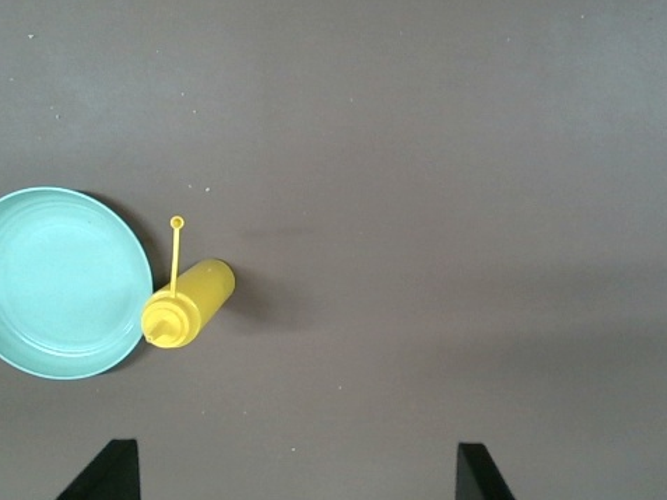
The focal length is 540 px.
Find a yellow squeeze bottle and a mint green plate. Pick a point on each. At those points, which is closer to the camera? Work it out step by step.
Yellow squeeze bottle: at (185, 304), depth ≈ 41.6 cm
Mint green plate: at (53, 279), depth ≈ 55.9 cm
Comparison: 41.6 < 55.9
Answer: yellow squeeze bottle
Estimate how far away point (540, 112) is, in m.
0.526
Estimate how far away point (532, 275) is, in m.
0.554
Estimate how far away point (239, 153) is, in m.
0.538
